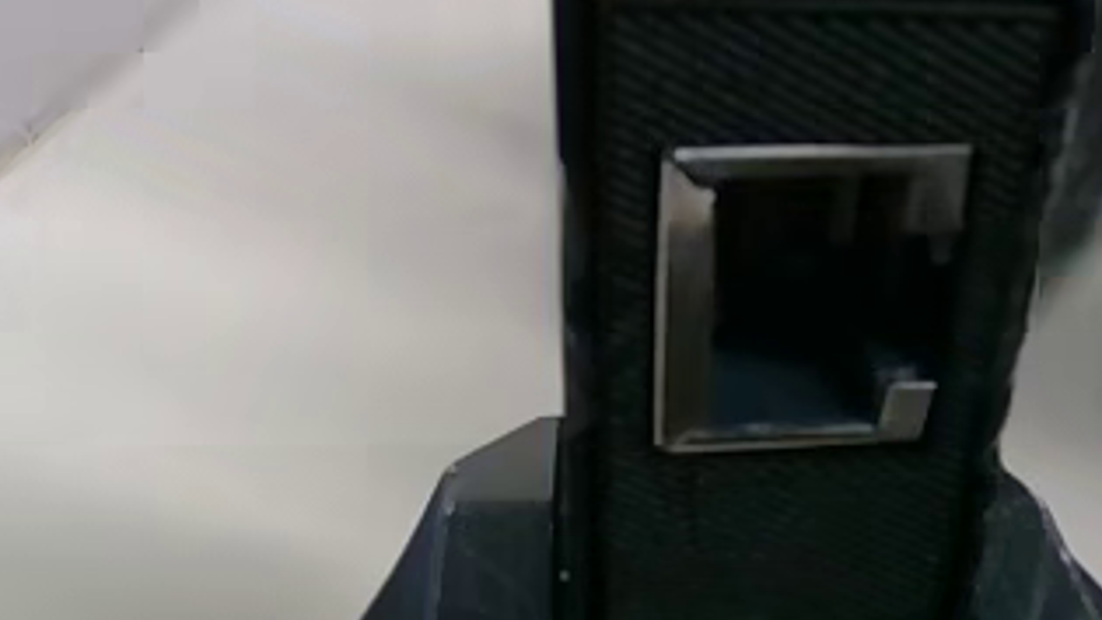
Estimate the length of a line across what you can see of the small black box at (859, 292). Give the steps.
Actual size ≈ 2.1 cm
Edge pixels: (568, 292), (1030, 292)
Size in the image = 1030 - 568 = 462 px
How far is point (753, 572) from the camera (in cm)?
6.8
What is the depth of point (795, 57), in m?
0.058
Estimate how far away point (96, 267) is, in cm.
24.6
